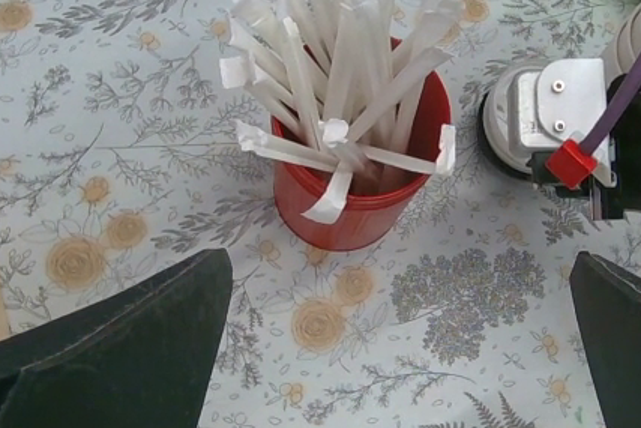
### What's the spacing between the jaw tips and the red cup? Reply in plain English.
22.1cm from the fingertips.

